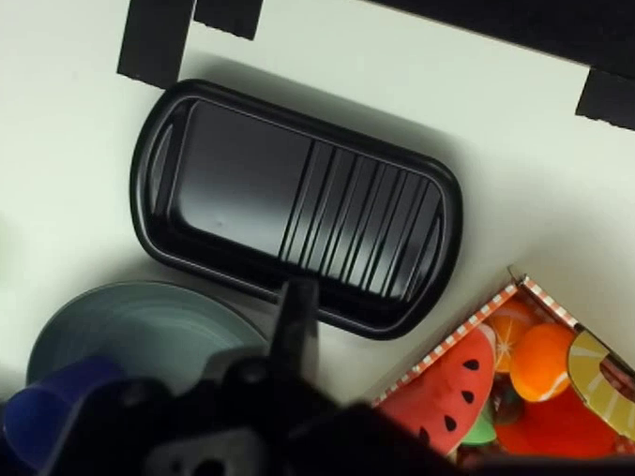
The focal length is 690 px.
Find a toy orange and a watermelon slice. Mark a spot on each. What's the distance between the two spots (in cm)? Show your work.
Toy orange: at (540, 352), depth ~ 45.2 cm
Watermelon slice: at (436, 407), depth ~ 44.2 cm
Offset across the image ~ 7.7 cm
Depth offset = 45.2 - 44.2 = 1.0 cm
Distance = sqrt(offset across the image**2 + depth offset**2) = sqrt(7.7**2 + 1.0**2) = 7.8 cm
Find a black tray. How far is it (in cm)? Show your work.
Location: (278, 198)
Edges: (134, 155), (453, 267)
Apparent size = sqrt((453 - 134)**2 + (267 - 155)**2) = 338 px
True size ~ 26.1 cm
Depth = focal length * true size / apparent size = 690 * 26.1 / 338 = 53.3 cm
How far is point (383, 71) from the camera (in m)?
0.509
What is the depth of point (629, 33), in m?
1.172
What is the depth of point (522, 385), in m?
0.465
